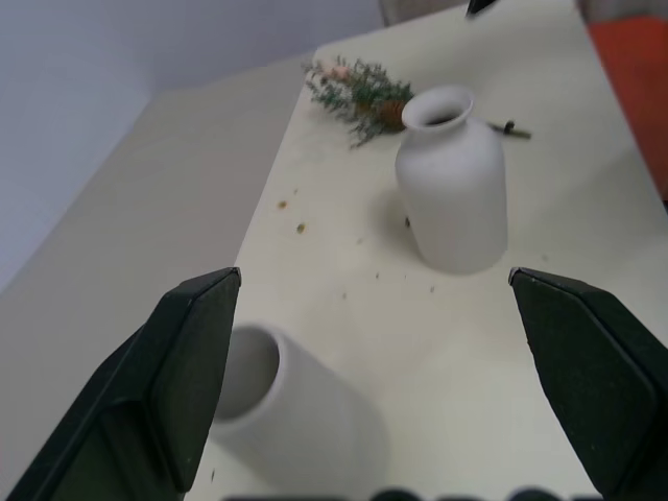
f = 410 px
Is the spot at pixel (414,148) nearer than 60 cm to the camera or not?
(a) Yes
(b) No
a
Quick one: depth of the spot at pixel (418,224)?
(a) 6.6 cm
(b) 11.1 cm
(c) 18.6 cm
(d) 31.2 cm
d
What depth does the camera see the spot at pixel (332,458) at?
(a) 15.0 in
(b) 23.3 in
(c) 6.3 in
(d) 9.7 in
d
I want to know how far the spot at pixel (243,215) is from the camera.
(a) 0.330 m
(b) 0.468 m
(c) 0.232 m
b
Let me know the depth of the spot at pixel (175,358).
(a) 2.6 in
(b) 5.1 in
a
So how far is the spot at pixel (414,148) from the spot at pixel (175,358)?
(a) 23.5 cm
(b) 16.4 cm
a
